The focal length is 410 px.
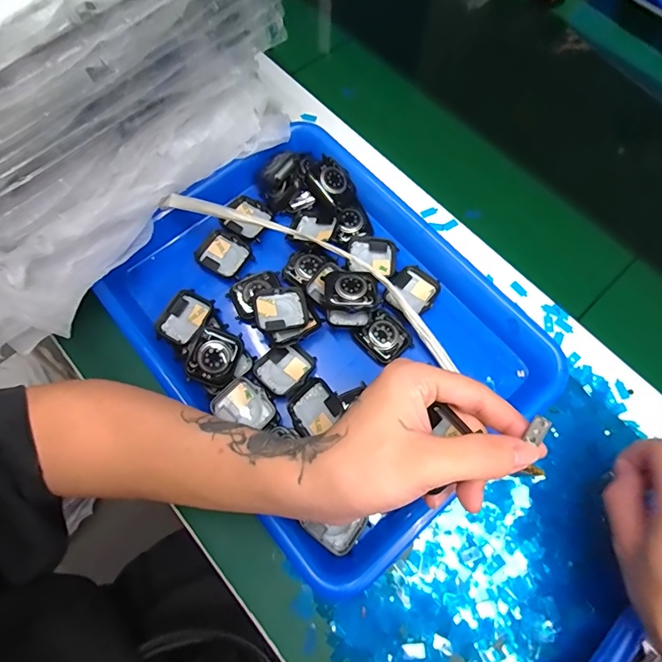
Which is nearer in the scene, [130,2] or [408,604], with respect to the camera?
[130,2]

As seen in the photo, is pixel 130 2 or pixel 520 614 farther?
pixel 520 614

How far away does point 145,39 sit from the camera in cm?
24.1

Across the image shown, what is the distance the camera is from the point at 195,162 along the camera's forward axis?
1.111 feet

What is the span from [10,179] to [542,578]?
0.427 metres

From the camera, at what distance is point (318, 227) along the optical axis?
37.3 cm

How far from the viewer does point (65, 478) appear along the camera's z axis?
264mm

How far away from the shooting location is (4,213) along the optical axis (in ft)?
0.821

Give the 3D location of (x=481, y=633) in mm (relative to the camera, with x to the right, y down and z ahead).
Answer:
(103, 206, 281)

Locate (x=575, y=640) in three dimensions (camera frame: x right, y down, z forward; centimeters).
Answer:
(16.4, 20.9, 27.7)

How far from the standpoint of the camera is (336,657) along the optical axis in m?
0.277

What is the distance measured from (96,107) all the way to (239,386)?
0.670 ft

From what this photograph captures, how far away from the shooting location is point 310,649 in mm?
279

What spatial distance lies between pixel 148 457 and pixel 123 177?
20.6 cm

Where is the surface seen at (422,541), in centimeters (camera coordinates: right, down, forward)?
(6.6, 15.3, 29.9)

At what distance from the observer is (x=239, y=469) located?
228mm

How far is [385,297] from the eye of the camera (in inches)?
13.76

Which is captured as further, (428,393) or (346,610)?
(346,610)

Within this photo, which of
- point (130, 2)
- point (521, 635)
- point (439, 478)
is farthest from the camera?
point (521, 635)

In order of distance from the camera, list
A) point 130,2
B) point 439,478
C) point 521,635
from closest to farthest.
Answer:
point 439,478, point 130,2, point 521,635

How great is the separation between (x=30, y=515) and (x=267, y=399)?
170mm

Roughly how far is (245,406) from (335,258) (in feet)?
0.486

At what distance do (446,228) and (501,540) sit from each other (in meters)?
0.260
